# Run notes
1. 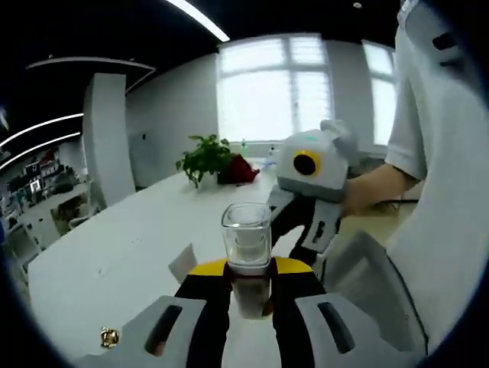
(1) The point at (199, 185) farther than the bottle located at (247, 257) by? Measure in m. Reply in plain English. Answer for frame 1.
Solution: That's about 0.942 m.
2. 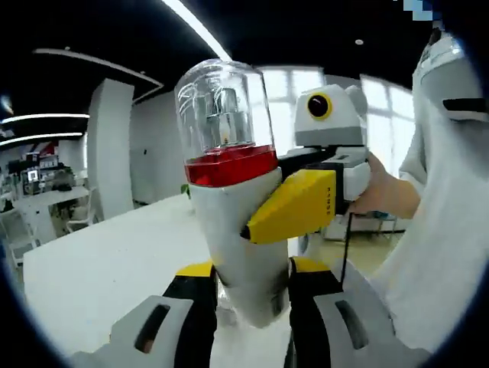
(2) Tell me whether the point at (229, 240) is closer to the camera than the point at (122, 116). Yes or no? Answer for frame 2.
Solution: yes
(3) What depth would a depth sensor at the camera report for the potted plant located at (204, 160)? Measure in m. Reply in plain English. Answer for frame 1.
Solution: Approximately 0.931 m.
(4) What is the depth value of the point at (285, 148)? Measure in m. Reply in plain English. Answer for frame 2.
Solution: It's about 2.380 m away.
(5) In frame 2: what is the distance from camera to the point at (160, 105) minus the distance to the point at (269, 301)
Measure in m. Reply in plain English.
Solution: Roughly 2.682 m farther from the camera.
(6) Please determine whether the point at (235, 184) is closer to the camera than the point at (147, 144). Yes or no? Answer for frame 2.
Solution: yes
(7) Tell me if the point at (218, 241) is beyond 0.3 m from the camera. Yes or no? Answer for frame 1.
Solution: yes
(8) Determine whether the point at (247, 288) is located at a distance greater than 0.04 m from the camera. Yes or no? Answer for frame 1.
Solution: yes
